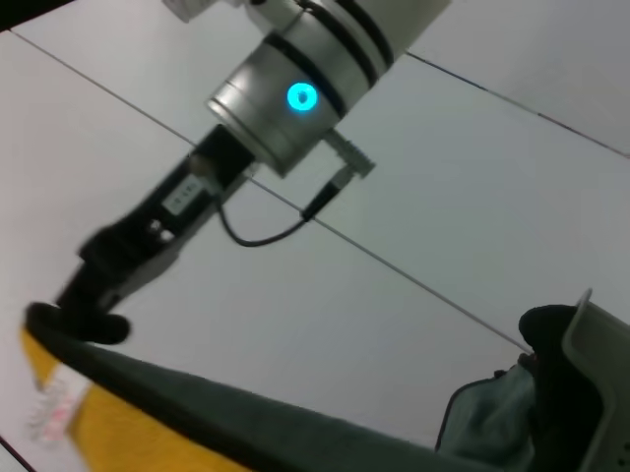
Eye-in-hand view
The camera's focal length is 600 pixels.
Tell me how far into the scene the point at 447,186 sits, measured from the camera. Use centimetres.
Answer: 71.3 cm
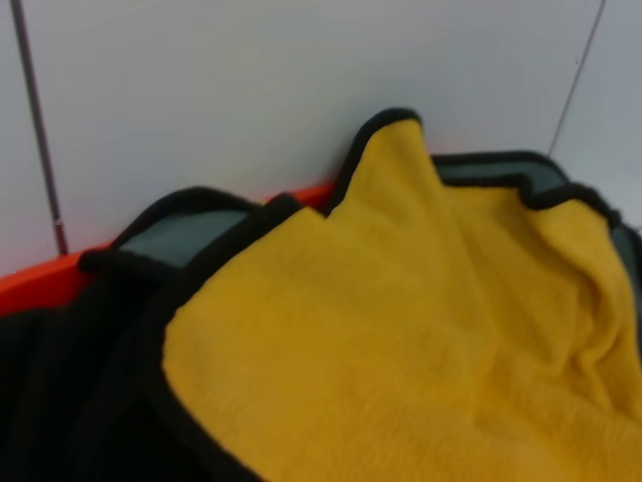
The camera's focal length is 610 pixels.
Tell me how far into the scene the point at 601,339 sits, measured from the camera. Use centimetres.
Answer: 33.8 cm
